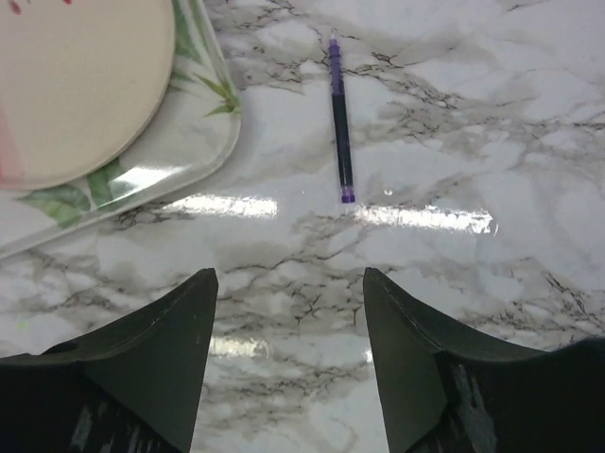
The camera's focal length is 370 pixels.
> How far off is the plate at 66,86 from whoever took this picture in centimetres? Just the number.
25.7
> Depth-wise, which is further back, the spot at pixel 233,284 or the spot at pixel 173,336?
spot at pixel 233,284
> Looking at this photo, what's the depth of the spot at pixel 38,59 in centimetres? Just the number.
25.7
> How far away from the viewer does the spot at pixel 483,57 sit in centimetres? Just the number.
26.2
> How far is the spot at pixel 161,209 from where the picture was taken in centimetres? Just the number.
27.3
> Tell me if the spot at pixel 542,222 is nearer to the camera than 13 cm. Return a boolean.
False
